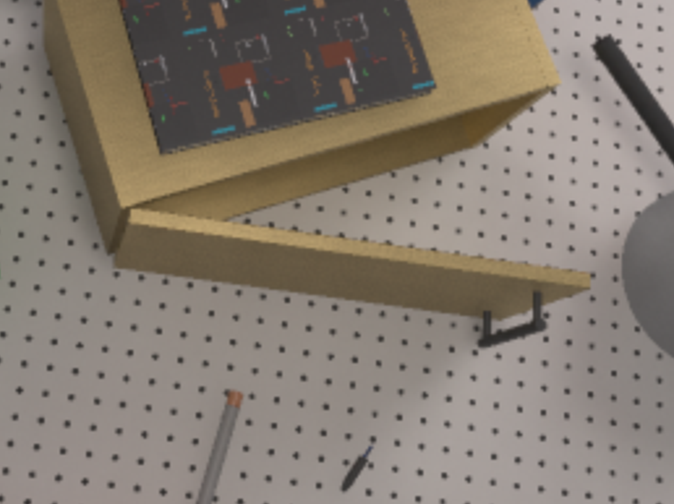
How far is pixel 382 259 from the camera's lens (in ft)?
3.136

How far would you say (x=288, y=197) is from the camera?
1.144 m

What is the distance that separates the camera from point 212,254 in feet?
3.262

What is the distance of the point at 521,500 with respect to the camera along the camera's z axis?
115.7cm

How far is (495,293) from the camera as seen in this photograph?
1.053 m
